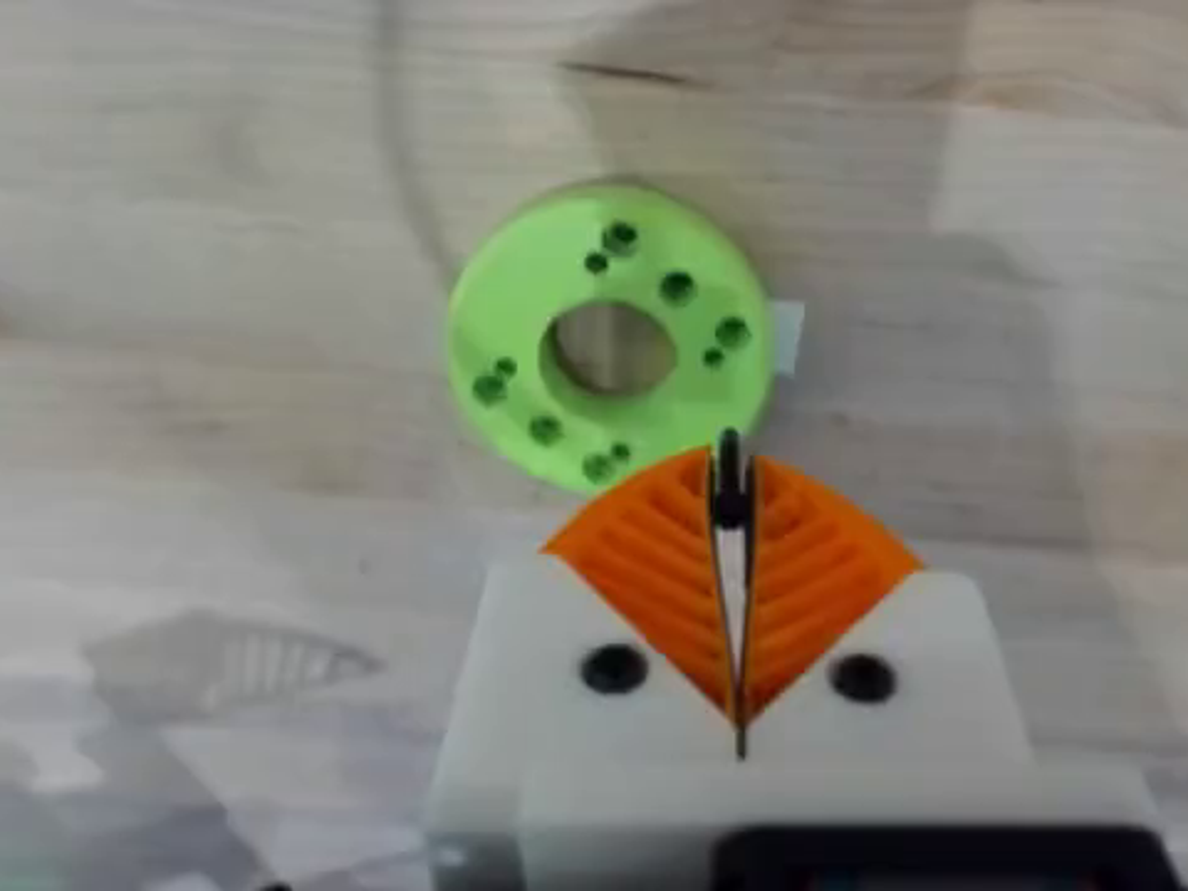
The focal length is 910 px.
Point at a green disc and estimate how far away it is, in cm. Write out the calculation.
Pixel: (602, 246)
Edge pixels: (453, 390), (754, 270)
Span in pixels = sqrt((754 - 453)^2 + (390 - 270)^2) = 324 px
True span: about 8.9 cm
Distance = focal length * true span / span in pixels = 910 * 8.9 / 324 = 25.0 cm
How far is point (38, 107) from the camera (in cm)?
23.0
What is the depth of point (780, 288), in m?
0.255
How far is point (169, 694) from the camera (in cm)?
33.2
